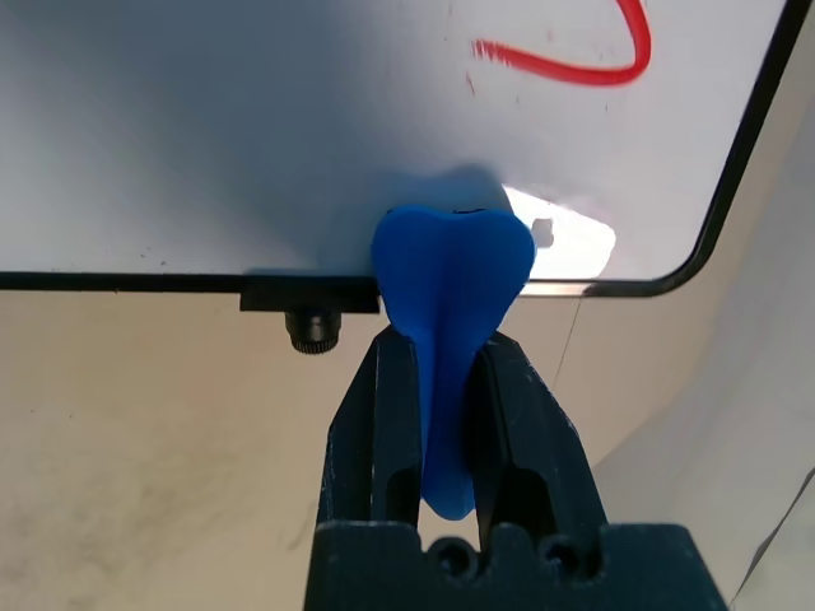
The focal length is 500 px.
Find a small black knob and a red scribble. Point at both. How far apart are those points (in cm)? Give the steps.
Small black knob: pixel (312, 327), depth ~ 13.3 cm
Red scribble: pixel (576, 77), depth ~ 10.9 cm
Difference across the image ~ 8.4 cm
Depth difference = 13.3 - 10.9 = 2.4 cm
Distance = sqrt(difference across the image**2 + depth difference**2) = sqrt(8.4**2 + 2.4**2) = 8.7 cm
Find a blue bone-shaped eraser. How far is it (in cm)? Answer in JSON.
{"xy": [451, 270], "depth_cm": 10.7}
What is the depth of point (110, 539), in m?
0.19
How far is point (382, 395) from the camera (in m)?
0.09
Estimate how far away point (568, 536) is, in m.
0.07
